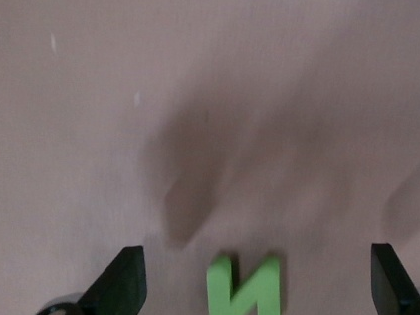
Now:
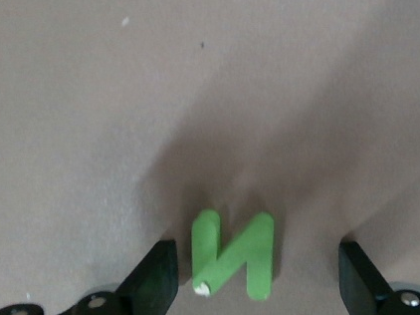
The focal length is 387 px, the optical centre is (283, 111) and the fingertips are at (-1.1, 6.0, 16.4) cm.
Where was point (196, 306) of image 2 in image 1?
out of view
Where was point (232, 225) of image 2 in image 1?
[242, 269]
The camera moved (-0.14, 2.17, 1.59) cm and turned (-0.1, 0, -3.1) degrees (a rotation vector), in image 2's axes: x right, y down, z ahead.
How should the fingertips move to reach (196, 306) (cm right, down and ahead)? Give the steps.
Match in image 1: out of view, so can't triangulate
Depth ≈ 15.5 cm
Right of the camera = (x - centre x) · depth / focal length = (196 - 283) · 15.5 / 387 = -3.5 cm
Down from the camera = (y - centre y) · depth / focal length = (306 - 111) · 15.5 / 387 = 7.8 cm
Offset = (right, down, depth) - fingertips = (-3.5, 7.8, 15.5) - (-1.1, 6.0, 16.4) = (-2.4, 1.8, -0.9) cm
Would closing now pinch that exact spot? maybe
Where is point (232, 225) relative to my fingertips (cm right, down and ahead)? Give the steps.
Match in image 1: (242, 269)
Lens distortion: small
With the camera's turn undone = (242, 269) rotated by (0.1, 0, 3.1) degrees = (234, 266)
Disparity in y = 266 - 225 = 41 px
Pixels from centre = 266 - 111 = 155 px
Depth = (focal length · move down - pixels from centre · move ahead) / disparity = (387 · 2.17 - 155 · 1.59) / 41 = (839.79 - 246.45) / 41 = 593.34 / 41 = 14.5 cm
Right of the camera = (x - centre x) · depth / focal length = (232 - 283) · 14.5 / 387 = -1.9 cm
Down from the camera = (y - centre y) · depth / focal length = (225 - 111) · 14.5 / 387 = 4.3 cm
Offset = (right, down, depth) - fingertips = (-1.9, 4.3, 14.5) - (-1.1, 6.0, 16.4) = (-0.8, -1.7, -1.9) cm
Would closing now pinch that exact spot? no
